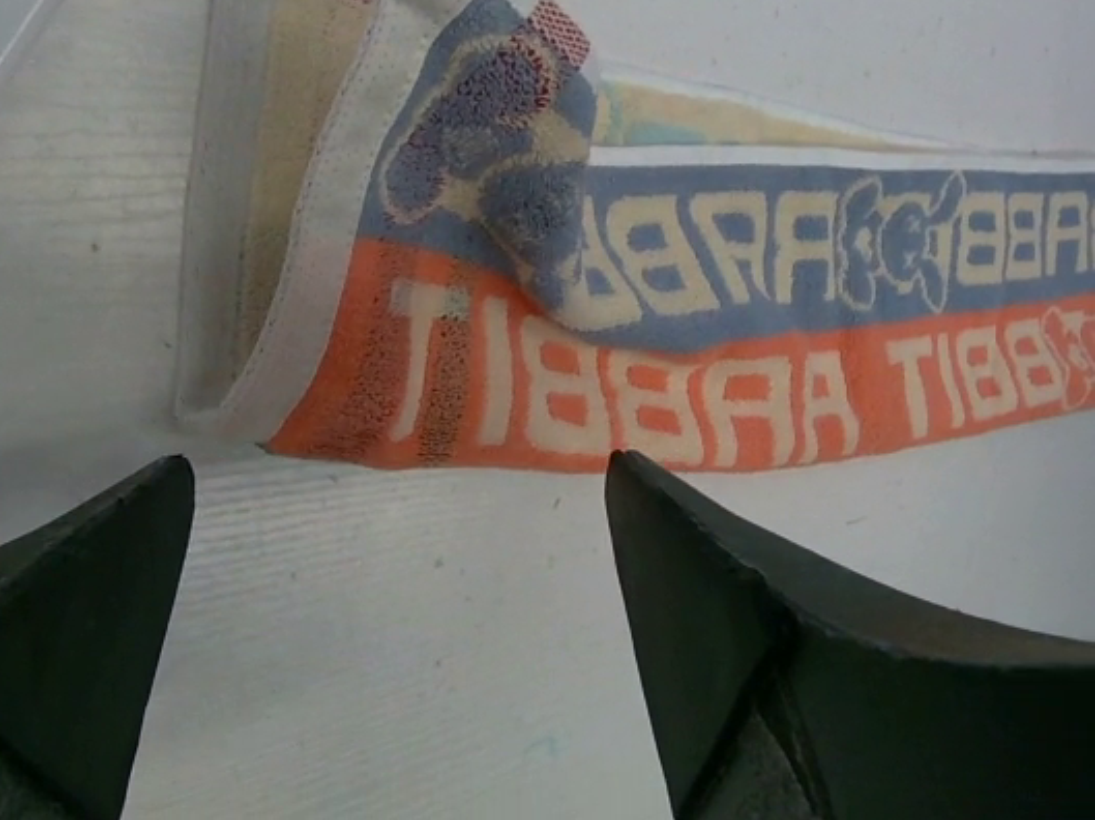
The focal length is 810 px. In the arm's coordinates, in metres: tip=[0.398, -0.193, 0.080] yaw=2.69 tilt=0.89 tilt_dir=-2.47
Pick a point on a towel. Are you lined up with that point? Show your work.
Towel: pixel (477, 247)
Going straight down, the gripper lands at: (306, 420)
Offset right in the picture ≈ 0.049 m
Offset up in the picture ≈ 0.043 m
Picture right, in the arm's axes = (cos(yaw), sin(yaw)) = (cos(2.69), sin(2.69)) = (-0.900, 0.436)
Picture up, in the arm's axes = (-sin(yaw), cos(yaw)) = (-0.436, -0.900)
Move = offset right × picture right + offset up × picture up = 0.049 × (-0.900, 0.436) + 0.043 × (-0.436, -0.900) = (-0.063, -0.017) m
Goal = tip + move = (0.398, -0.193) + (-0.063, -0.017) = (0.335, -0.210) m
Distance to move = √((-0.063)² + (-0.017)²) = 0.065 m
Lined up (within 0.02 m)? 0.065 ≥ 0.02, so no
